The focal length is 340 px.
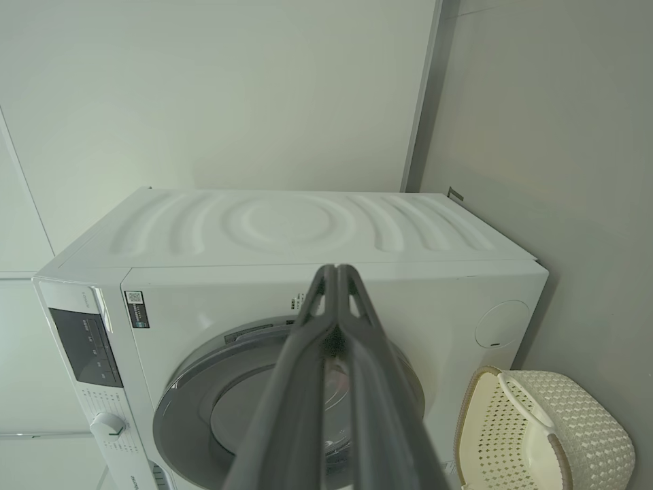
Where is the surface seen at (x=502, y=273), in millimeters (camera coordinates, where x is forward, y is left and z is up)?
(429, -227, -38)

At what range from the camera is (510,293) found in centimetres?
44.4

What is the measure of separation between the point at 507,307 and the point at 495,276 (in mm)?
61

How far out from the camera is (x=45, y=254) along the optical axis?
2.599 ft

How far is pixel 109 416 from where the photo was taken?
0.471 metres

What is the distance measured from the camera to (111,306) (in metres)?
0.390

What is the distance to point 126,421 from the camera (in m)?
0.476

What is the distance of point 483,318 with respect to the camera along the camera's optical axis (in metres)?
0.458

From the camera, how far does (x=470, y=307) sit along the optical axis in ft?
1.455

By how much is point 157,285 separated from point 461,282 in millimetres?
371

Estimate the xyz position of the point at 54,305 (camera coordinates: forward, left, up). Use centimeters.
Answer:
(38.8, 32.7, -7.3)

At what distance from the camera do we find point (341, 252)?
456 mm

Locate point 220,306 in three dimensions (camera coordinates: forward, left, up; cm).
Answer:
(40.4, 12.9, -7.5)

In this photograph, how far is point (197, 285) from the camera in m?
0.391
